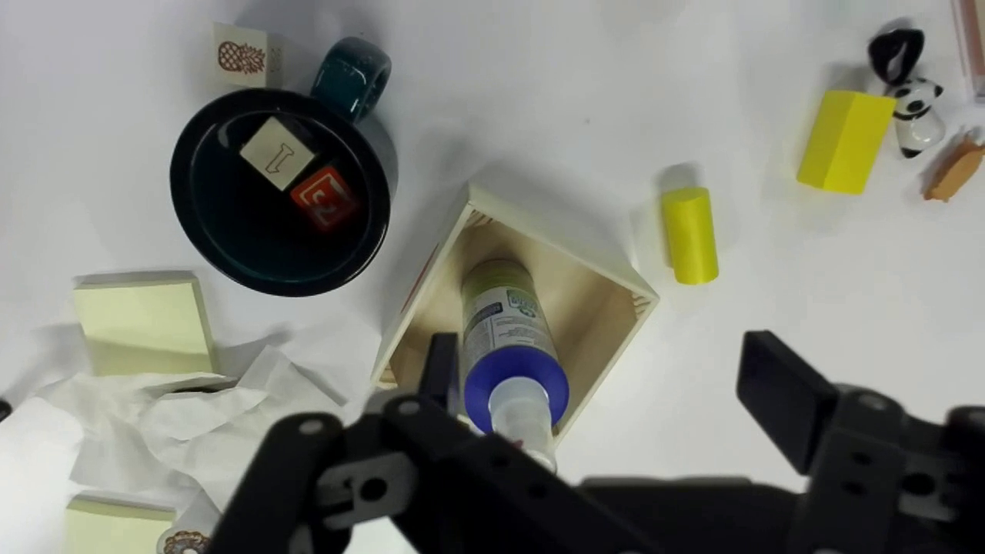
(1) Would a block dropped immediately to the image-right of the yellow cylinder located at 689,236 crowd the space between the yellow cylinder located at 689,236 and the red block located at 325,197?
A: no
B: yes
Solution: A
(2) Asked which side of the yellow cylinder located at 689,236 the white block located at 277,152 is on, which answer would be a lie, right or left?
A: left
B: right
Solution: B
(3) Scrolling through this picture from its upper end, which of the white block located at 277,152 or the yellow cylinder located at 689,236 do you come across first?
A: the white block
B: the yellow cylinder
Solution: A
